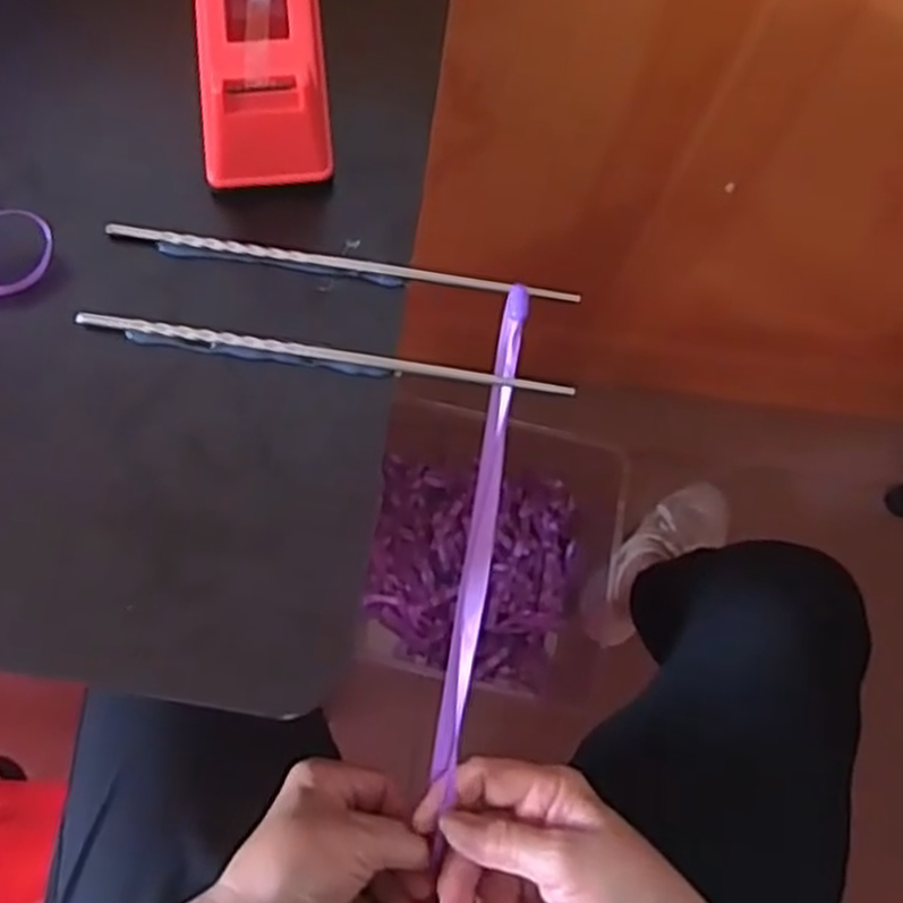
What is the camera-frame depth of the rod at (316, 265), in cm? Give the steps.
Edge pixels: (105, 232), (580, 301)
Physical size across the view ≈ 22.5 cm
Size in pixels = √((580 − 105)² + (301 − 232)²) = 480 px
Focal length ≈ 910 px
Distance from the camera = focal length × physical size ÷ size in pixels = 910 × 22.5 ÷ 480 = 42.7 cm
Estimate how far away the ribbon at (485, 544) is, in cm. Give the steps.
Edge pixels: (521, 286), (440, 802)
Physical size across the view ≈ 24.8 cm
Size in pixels = √((521 − 440)² + (802 − 286)²) = 522 px
Distance from the camera = focal length × physical size ÷ size in pixels = 910 × 24.8 ÷ 522 = 43.2 cm
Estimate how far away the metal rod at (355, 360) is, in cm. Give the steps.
Edge pixels: (75, 322), (576, 394)
Physical size across the view ≈ 22.7 cm
Size in pixels = √((576 − 75)² + (394 − 322)²) = 506 px
Distance from the camera = focal length × physical size ÷ size in pixels = 910 × 22.7 ÷ 506 = 40.8 cm
